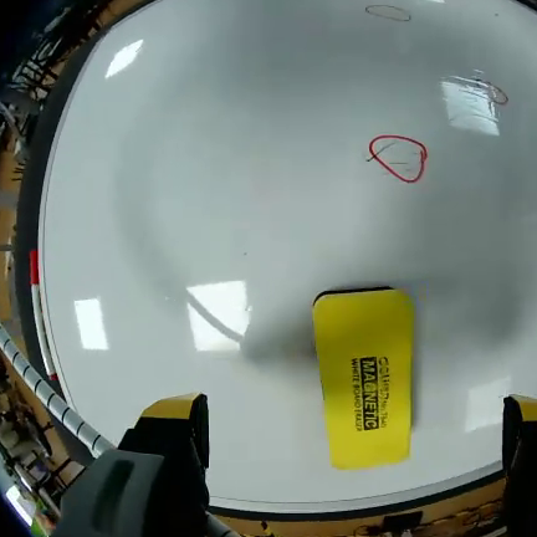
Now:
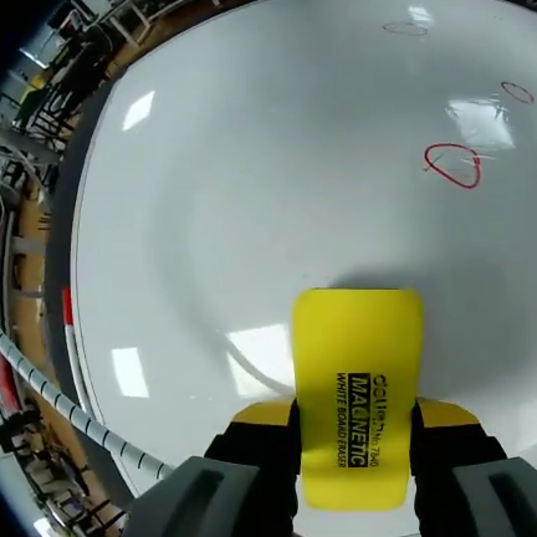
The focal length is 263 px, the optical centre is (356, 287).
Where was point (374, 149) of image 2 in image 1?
[318, 134]
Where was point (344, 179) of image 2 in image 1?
[284, 162]
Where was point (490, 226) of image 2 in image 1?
[422, 222]
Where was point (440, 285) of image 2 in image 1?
[360, 273]
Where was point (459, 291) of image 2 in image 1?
[378, 281]
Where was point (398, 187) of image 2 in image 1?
[334, 174]
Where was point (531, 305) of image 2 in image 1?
[454, 303]
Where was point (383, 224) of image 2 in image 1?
[313, 209]
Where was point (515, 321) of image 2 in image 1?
[434, 316]
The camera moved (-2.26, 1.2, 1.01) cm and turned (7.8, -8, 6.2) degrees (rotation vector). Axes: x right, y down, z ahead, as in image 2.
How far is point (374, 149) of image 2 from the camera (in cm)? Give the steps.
Same point in image 1: (318, 134)
Lens distortion: too large to triangulate
Depth by eye ~ 14.2 cm
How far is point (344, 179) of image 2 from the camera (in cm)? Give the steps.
Same point in image 1: (284, 162)
Lens distortion: too large to triangulate
Depth by eye ~ 14.2 cm
